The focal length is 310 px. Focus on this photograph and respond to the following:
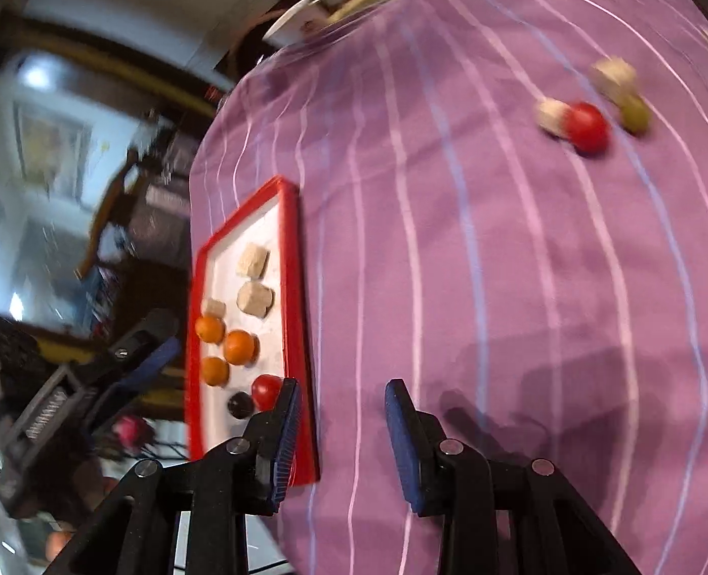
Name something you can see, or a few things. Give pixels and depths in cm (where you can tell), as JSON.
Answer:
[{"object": "dark fruit", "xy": [240, 404], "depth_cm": 26.6}, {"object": "red fruit", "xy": [265, 390], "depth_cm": 24.0}, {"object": "green fruit", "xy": [635, 115]}, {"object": "red-rimmed white tray", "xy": [290, 241], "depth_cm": 27.5}]

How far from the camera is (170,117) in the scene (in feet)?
4.038

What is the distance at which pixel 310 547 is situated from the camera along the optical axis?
187 millimetres

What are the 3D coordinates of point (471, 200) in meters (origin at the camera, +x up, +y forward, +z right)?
(0.058, 0.190, 0.078)

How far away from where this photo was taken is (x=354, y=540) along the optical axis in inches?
6.60

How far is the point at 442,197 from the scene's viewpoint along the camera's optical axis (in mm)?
205

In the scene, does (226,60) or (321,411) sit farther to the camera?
(226,60)

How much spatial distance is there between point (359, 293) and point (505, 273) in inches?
4.25

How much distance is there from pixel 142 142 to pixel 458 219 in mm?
1595

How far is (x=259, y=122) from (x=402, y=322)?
41.3 cm

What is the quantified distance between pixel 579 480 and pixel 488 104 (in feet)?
0.835

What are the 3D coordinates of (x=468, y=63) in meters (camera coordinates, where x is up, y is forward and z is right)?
(0.203, 0.212, 0.104)

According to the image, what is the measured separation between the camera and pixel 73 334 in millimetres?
843

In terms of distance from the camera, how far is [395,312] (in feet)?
0.676

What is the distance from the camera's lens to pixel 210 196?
45.2 cm

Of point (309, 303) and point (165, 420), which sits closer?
point (309, 303)

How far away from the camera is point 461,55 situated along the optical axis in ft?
0.716

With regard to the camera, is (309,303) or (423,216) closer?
(423,216)
